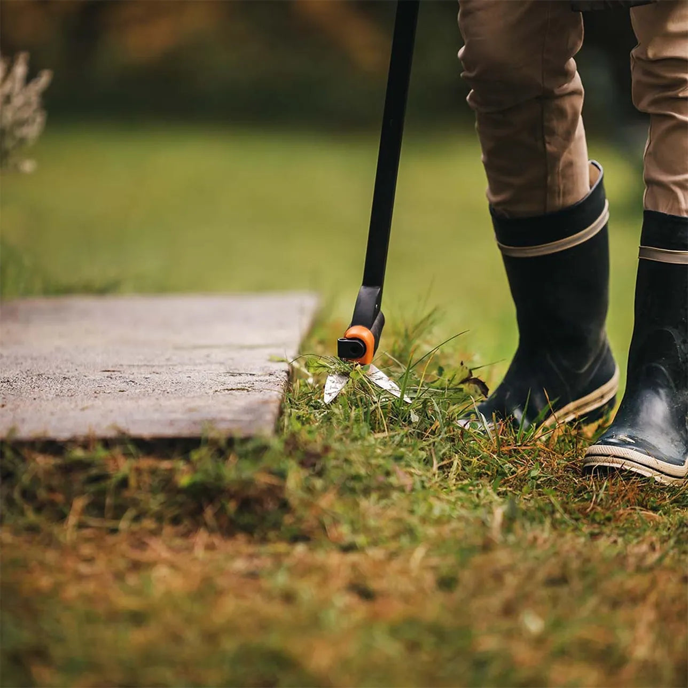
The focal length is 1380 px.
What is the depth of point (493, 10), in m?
1.617
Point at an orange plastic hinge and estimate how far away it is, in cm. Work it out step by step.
Pixel: (366, 341)
Edge pixels: (356, 325), (369, 362)
Size in pixels = √((369 - 356)² + (362 - 325)²) = 39 px
True size ≈ 4.5 cm
Depth = focal length · true size / size in pixels = 1380 · 4.5 / 39 = 159.2 cm
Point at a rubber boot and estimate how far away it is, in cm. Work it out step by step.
Pixel: (556, 317)
Edge pixels: (544, 424), (593, 162)
Size in pixels = √((593 - 544)² + (424 - 162)²) = 267 px
True size ≈ 34.2 cm
Depth = focal length · true size / size in pixels = 1380 · 34.2 / 267 = 176.8 cm
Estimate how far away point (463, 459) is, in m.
1.548
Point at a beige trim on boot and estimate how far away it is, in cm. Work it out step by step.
Pixel: (560, 241)
Edge pixels: (505, 255), (608, 218)
Size in pixels = √((608 - 505)² + (255 - 218)²) = 109 px
True size ≈ 13.9 cm
Depth = focal length · true size / size in pixels = 1380 · 13.9 / 109 = 176.0 cm
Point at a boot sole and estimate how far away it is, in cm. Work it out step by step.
Pixel: (587, 404)
Edge pixels: (544, 427), (618, 387)
Size in pixels = √((618 - 544)² + (427 - 387)²) = 84 px
True size ≈ 10.9 cm
Depth = focal length · true size / size in pixels = 1380 · 10.9 / 84 = 179.1 cm
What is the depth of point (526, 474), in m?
1.551
